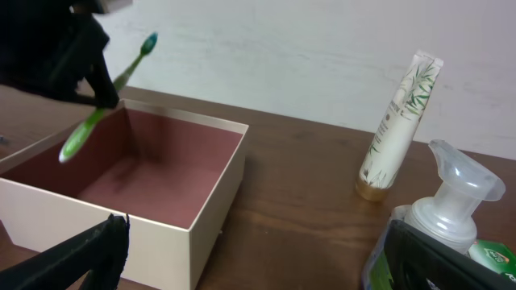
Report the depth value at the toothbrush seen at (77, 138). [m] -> 0.261 m.
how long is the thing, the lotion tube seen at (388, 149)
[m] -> 0.203 m.
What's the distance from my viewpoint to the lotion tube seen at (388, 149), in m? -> 0.335 m.
